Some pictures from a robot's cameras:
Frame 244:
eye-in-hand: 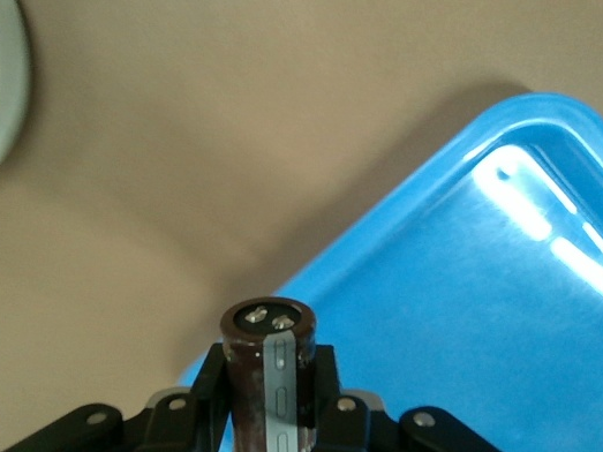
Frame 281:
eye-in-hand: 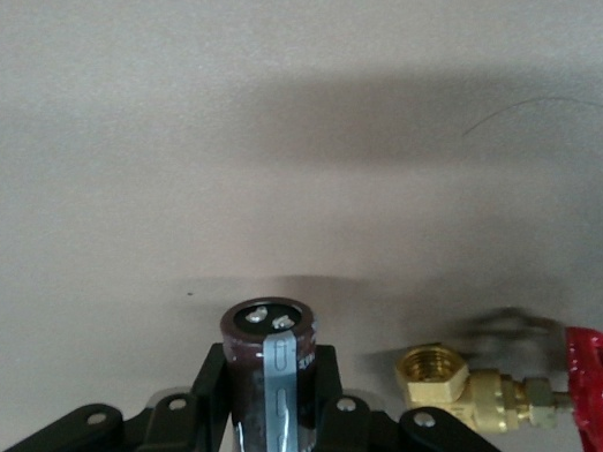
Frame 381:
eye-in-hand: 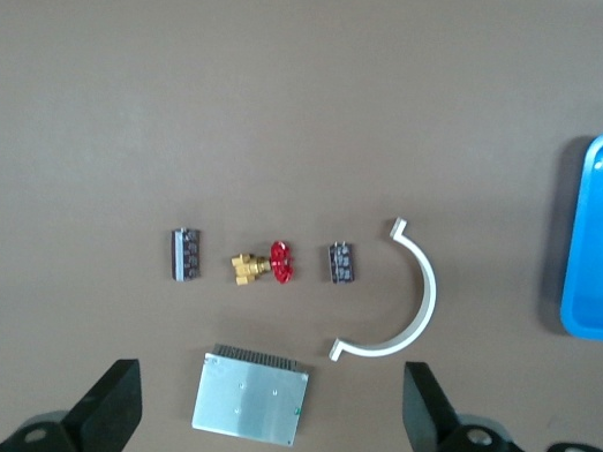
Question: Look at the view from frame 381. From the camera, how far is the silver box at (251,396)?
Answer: 0.556 meters

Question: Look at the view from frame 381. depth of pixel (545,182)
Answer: 0.577 meters

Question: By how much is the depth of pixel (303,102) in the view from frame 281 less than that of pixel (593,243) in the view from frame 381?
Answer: 0.424 meters

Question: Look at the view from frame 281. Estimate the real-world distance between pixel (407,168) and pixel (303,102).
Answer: 0.045 meters

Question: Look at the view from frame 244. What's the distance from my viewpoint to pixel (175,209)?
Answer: 0.252 meters

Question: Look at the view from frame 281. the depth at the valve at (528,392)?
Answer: 0.155 meters

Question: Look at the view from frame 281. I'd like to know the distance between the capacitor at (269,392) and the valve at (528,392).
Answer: 0.091 meters

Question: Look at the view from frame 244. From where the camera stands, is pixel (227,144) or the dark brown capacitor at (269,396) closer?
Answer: the dark brown capacitor at (269,396)

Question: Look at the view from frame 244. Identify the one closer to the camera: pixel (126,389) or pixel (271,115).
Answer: pixel (271,115)

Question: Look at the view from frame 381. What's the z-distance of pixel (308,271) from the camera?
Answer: 0.581 meters

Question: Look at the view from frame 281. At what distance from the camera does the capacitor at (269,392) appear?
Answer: 0.133 meters

